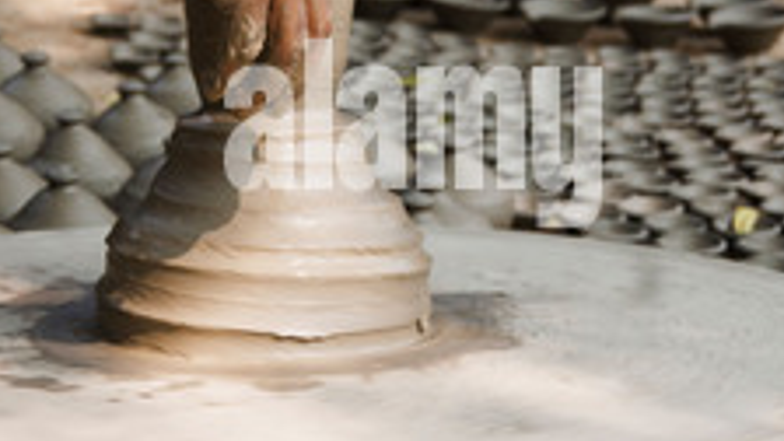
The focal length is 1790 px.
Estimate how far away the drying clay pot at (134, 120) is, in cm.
390.4
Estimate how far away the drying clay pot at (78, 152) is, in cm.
361.3
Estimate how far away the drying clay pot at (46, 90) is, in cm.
408.6
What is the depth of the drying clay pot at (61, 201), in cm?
319.1
